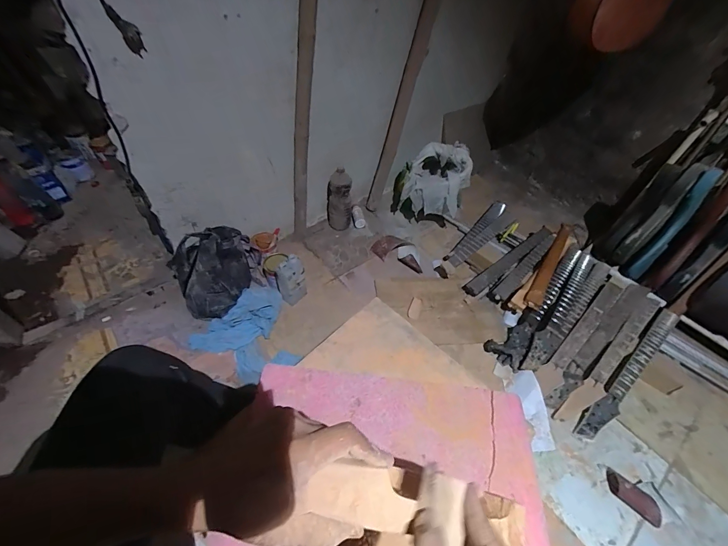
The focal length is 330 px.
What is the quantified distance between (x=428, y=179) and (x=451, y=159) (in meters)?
0.16

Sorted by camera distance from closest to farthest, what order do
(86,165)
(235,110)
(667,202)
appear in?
1. (235,110)
2. (667,202)
3. (86,165)

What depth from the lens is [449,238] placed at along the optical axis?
62.77 inches

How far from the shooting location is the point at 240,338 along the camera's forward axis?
1167mm

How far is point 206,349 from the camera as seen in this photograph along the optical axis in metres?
1.14

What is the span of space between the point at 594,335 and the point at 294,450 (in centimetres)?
128.5

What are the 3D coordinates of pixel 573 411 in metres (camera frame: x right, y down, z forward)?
(0.672, 0.443, 1.057)

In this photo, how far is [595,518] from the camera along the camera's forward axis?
901mm

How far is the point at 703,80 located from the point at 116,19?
188.8cm

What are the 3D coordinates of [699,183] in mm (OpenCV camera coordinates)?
(1163, -311, 1141)

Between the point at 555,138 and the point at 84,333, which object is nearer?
the point at 84,333

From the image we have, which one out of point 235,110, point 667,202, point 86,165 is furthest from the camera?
point 86,165

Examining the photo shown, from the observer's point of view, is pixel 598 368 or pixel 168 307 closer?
pixel 598 368

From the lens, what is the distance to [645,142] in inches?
58.10

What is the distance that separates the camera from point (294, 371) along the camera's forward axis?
2.274 ft

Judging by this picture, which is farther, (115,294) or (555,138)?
(555,138)

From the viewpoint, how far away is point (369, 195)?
1.71 m

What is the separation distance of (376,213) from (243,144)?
0.74 meters

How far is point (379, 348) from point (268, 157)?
0.91 m

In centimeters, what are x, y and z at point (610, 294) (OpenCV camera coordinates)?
(97.4, 8.6, 130.1)

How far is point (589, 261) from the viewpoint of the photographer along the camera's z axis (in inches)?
58.40

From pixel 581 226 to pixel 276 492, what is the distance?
2.05 meters

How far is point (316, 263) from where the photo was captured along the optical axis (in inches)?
56.66
